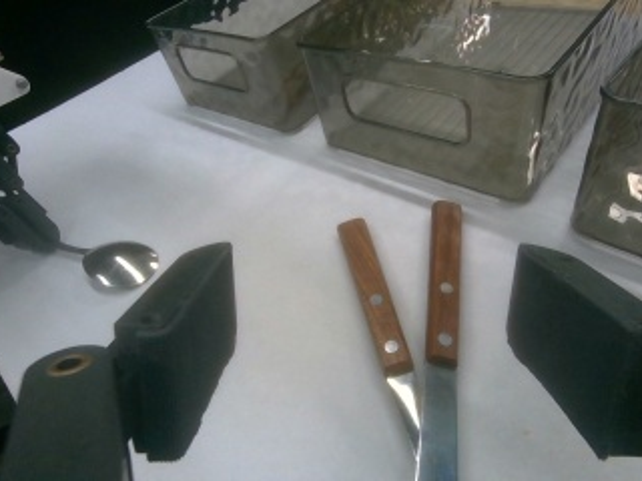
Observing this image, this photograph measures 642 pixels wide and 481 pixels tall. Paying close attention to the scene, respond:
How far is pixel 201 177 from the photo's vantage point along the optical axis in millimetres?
331

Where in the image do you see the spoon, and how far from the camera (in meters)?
(121,263), 0.276 meters

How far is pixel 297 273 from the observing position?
0.799 feet

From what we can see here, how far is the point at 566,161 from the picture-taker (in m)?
0.255

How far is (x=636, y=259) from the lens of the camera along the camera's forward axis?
0.200m

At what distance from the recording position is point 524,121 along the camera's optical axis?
0.666 ft

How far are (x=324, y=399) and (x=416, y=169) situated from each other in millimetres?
153

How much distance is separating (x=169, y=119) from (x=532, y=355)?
15.38 inches

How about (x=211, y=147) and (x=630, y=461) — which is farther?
(x=211, y=147)

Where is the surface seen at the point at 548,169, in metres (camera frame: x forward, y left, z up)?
(0.247, -0.131, 0.041)

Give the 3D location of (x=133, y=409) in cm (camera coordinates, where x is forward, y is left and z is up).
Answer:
(6.5, 2.8, -2.5)

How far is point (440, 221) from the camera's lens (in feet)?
0.756

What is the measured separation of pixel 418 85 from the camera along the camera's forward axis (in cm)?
22.6

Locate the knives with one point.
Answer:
[374,297]

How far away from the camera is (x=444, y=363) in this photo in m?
0.180

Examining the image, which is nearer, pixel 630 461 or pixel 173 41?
pixel 630 461

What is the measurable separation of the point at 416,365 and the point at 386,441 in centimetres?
3.5

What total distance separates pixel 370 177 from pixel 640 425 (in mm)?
229

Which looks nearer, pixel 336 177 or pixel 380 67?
pixel 380 67
